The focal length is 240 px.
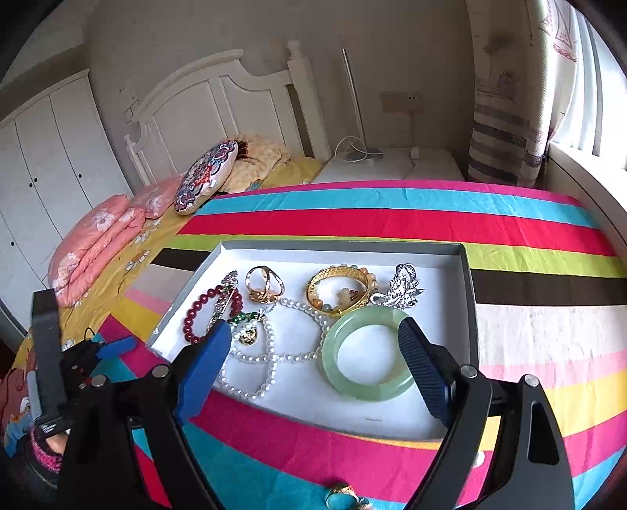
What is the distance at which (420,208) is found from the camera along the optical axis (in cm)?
31.1

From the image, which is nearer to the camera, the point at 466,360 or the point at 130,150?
the point at 466,360

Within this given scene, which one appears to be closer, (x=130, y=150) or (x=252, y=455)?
(x=252, y=455)

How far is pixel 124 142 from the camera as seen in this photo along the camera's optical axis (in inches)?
52.82

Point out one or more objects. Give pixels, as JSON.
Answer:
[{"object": "green jade bangle", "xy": [366, 355]}, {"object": "turquoise ring", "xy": [341, 499]}]

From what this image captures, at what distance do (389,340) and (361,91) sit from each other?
3.228 ft

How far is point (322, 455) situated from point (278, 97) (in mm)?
1160

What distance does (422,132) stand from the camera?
2.742ft

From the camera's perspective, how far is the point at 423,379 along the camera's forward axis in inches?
3.21

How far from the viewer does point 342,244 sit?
0.812ft

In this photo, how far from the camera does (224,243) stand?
306 mm

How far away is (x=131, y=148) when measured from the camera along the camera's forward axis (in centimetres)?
133.7

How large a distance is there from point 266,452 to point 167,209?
1342 mm

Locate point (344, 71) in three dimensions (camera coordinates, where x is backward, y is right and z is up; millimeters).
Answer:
(-756, 117, 765)

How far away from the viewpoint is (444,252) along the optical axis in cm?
20.9

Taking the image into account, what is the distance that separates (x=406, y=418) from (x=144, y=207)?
1.50m

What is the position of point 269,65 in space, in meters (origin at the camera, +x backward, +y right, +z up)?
(-0.803, -0.203, 0.864)

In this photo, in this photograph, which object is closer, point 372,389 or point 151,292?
point 372,389
